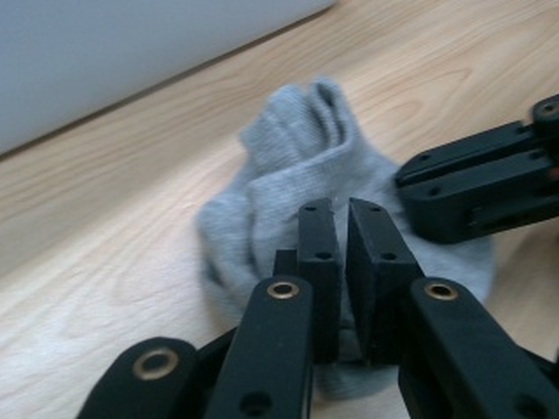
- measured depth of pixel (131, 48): 5.6in.
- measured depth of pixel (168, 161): 5.7in.
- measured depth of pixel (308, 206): 3.6in.
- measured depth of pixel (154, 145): 5.9in.
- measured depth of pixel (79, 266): 4.7in.
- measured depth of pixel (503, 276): 5.1in.
